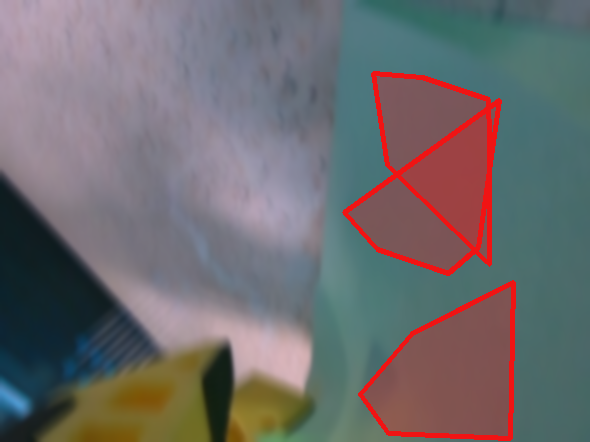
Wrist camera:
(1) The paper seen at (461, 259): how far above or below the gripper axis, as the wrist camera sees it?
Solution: Up 1.0 inches
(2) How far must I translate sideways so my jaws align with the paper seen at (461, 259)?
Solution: Right 1.5 inches
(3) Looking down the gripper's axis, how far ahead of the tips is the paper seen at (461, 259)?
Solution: 0.3 inches
